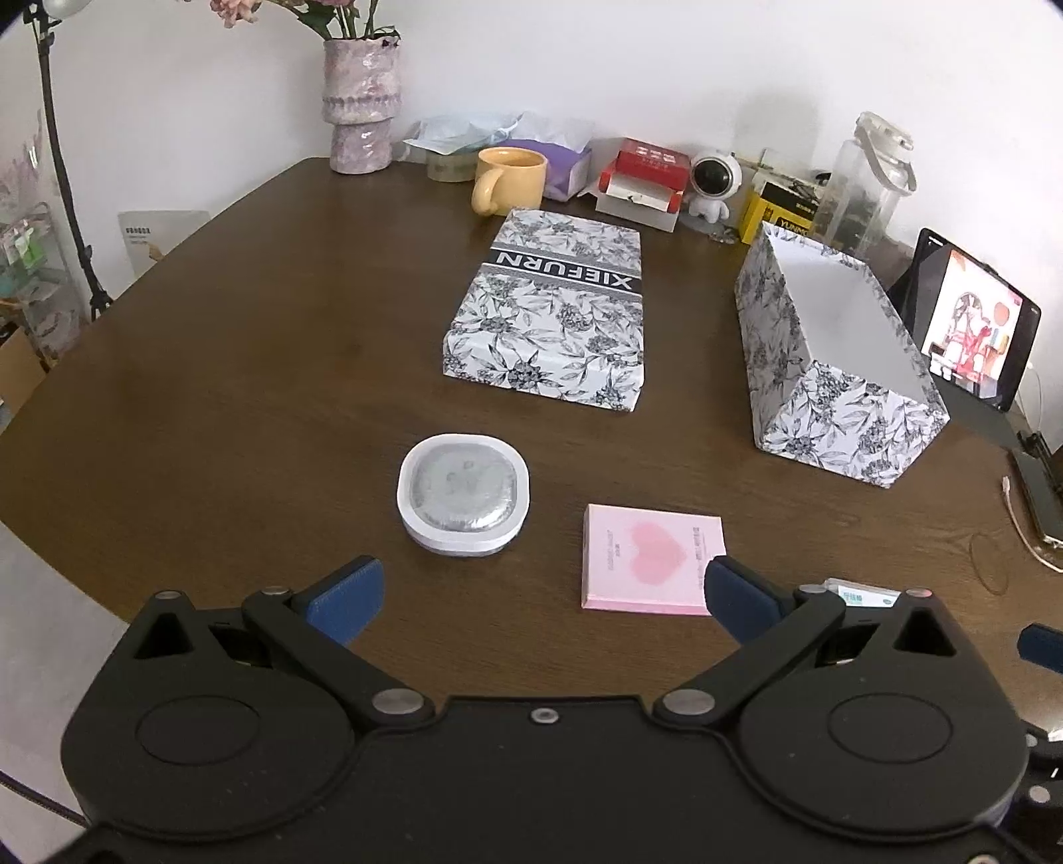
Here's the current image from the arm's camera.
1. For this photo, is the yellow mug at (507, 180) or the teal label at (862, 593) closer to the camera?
teal label
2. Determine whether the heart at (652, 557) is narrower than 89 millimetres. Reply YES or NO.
YES
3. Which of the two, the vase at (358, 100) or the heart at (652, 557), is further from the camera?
vase
